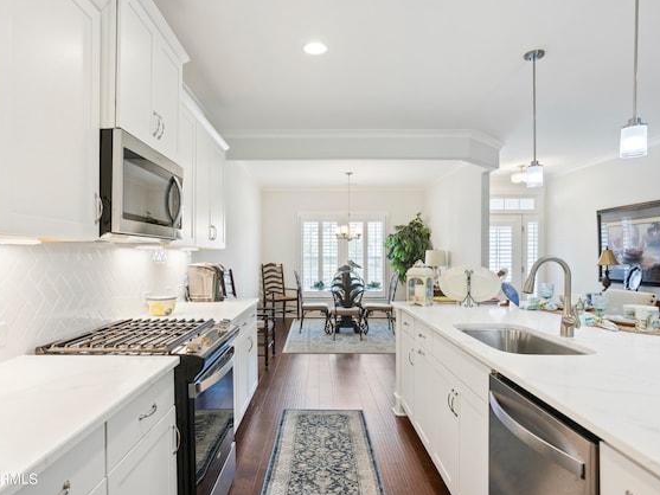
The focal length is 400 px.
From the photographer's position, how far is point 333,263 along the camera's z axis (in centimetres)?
819

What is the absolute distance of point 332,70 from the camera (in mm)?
2875

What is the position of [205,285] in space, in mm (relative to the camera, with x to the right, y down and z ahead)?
(-1055, 326, 3291)

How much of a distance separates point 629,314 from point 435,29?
6.53 feet

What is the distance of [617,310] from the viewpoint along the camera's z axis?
3.93 metres

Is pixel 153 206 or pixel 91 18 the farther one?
pixel 153 206

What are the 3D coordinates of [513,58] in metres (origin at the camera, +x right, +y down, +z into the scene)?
(1.24, -1.29, 2.76)

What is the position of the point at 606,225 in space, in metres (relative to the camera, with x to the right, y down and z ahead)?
(3.86, -0.31, 5.74)

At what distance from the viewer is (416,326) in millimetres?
2787

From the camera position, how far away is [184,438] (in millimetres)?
1517

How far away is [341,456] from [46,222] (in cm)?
218

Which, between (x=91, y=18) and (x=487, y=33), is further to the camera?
(x=487, y=33)

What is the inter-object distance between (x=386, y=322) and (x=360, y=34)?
227 inches

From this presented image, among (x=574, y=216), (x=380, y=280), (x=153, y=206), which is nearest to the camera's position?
(x=153, y=206)

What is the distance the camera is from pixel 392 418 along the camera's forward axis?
124 inches

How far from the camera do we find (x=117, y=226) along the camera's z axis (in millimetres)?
1483

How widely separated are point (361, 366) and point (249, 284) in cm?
263

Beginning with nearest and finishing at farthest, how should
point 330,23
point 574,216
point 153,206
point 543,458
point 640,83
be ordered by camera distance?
point 543,458, point 153,206, point 330,23, point 640,83, point 574,216

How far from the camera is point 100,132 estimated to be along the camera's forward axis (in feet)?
4.85

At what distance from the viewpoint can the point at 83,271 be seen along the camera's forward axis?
191 cm

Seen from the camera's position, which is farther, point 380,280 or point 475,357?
point 380,280

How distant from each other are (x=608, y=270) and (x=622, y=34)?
13.6ft

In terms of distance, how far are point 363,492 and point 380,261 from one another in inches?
246
